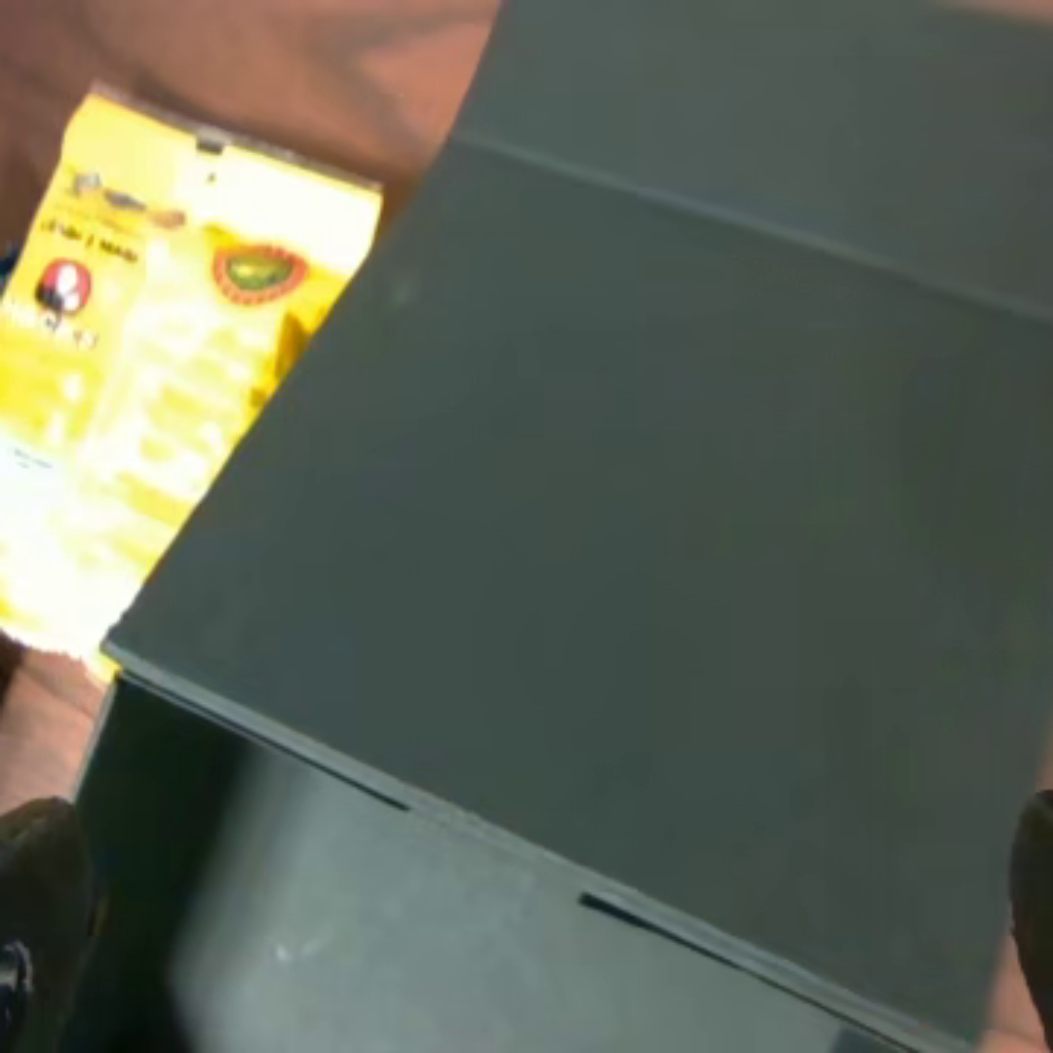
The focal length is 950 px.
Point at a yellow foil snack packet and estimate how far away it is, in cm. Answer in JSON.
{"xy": [197, 247], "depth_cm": 27.9}
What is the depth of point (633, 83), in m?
0.278
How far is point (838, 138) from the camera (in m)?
0.265
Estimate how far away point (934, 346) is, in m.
0.247
